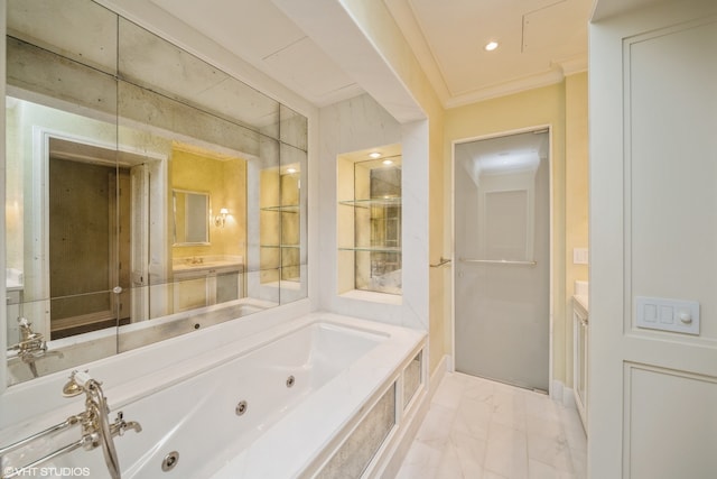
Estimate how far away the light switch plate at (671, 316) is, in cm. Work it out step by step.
Endpoints: (634, 312), (699, 318)
Real span ≈ 23.1 cm
Span in the image = √((699 − 634)² + (318 − 312)²) = 65 px
Focal length ≈ 260 px
Depth = focal length × real span / span in the image = 260 × 23.1 / 65 = 92.4 cm
